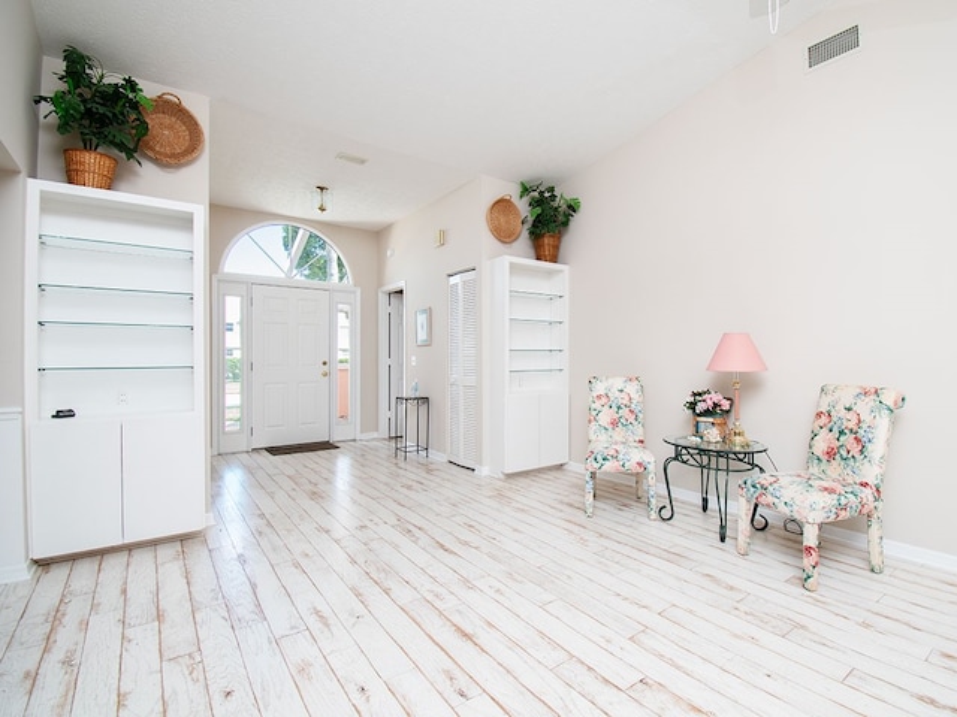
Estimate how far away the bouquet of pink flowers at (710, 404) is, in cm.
331.4
